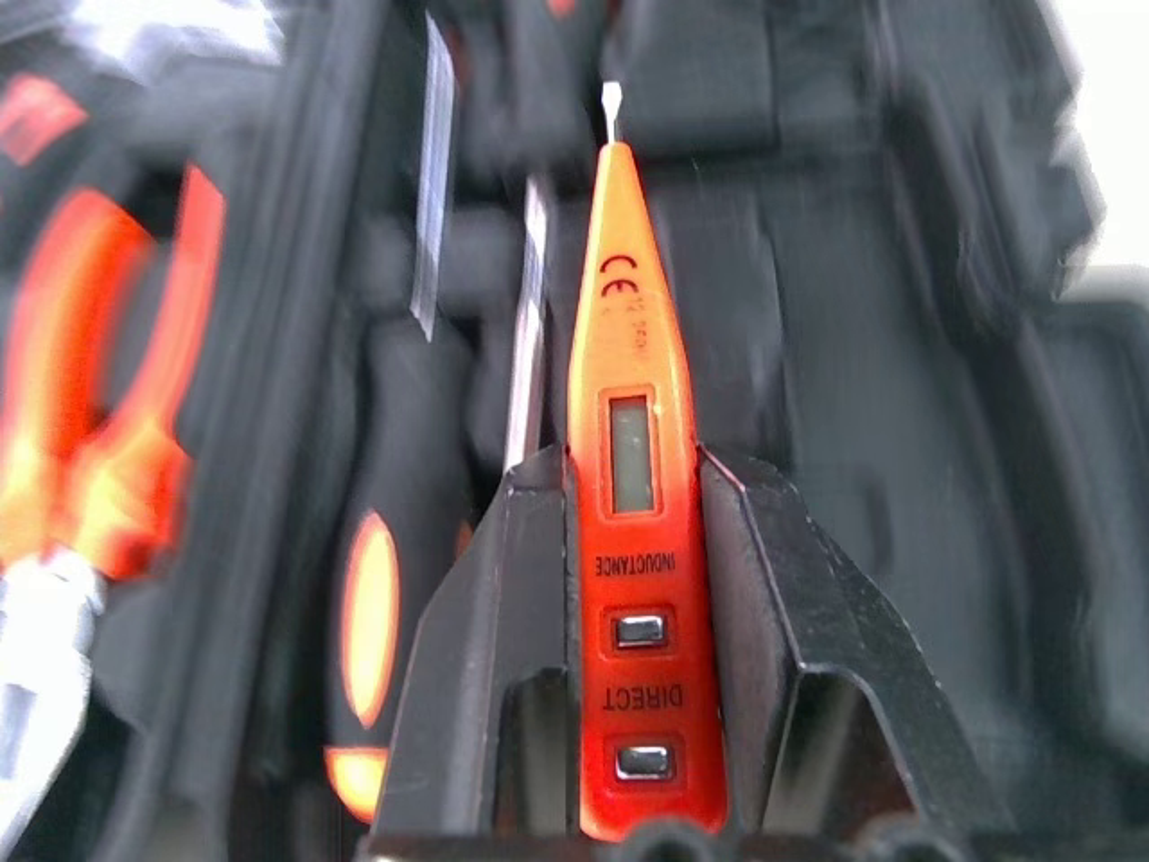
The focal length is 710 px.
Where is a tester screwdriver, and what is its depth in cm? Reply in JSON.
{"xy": [631, 449], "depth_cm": 8.9}
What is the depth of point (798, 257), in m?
0.131
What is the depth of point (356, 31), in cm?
15.3
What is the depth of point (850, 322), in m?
0.126
